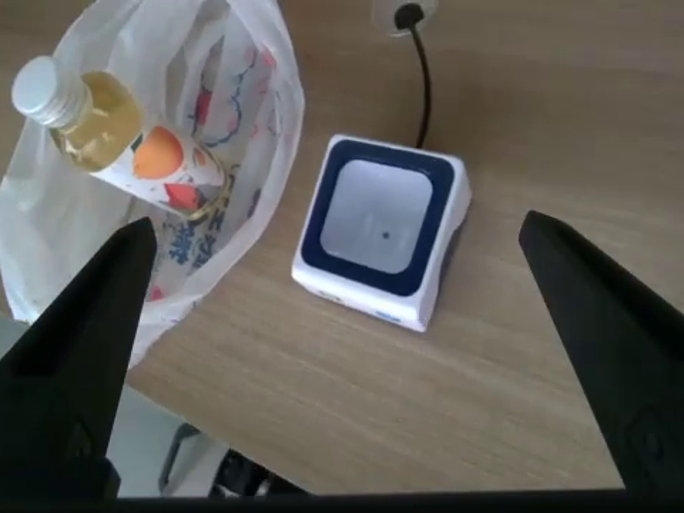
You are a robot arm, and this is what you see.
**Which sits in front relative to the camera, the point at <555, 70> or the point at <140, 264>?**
the point at <140, 264>

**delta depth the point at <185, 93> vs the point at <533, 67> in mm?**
74 millimetres

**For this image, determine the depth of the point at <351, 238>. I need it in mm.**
314 millimetres

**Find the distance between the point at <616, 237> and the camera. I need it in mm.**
330 millimetres

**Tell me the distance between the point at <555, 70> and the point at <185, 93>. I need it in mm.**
328 millimetres

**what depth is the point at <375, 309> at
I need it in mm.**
326 millimetres

